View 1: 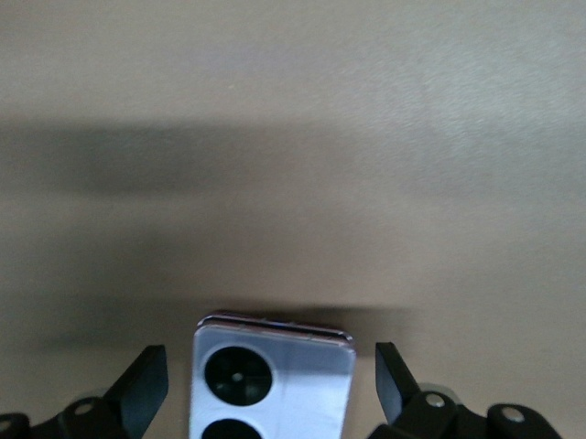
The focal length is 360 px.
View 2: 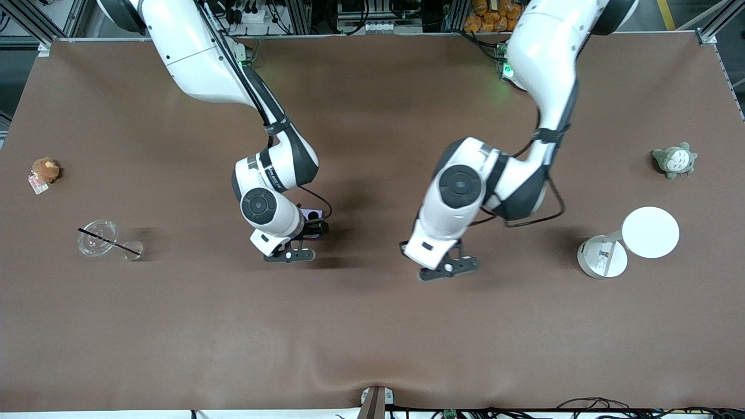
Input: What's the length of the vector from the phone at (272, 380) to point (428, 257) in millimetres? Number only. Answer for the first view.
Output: 90
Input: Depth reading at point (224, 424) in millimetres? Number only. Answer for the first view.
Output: 168
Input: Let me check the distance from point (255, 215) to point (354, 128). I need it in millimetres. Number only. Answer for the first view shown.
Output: 58
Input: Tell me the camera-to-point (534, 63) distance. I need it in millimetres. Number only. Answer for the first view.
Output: 140
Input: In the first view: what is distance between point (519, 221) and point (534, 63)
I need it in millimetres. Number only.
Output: 65
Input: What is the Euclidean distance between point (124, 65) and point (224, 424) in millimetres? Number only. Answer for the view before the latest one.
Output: 170
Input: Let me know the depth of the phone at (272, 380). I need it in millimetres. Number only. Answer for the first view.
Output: 160
